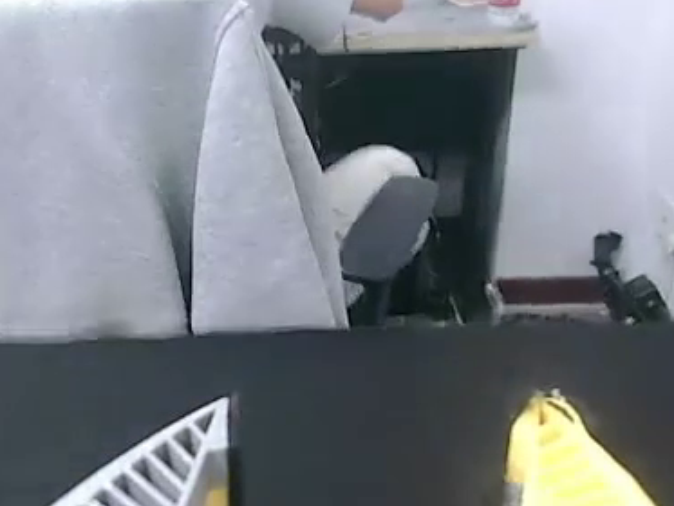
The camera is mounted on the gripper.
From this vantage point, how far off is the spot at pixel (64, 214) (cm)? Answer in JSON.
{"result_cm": 60.6}
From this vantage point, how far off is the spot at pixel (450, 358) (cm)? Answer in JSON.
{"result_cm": 55.2}
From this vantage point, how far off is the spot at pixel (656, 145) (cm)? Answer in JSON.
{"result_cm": 138.9}
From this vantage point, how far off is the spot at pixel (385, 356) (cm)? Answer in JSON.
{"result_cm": 55.6}
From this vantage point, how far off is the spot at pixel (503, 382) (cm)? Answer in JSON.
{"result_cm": 52.7}
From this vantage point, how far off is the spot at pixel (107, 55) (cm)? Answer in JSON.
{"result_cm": 56.8}
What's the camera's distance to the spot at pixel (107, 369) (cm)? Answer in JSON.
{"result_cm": 54.7}
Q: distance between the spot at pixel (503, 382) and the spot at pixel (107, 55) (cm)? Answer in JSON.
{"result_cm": 34.7}
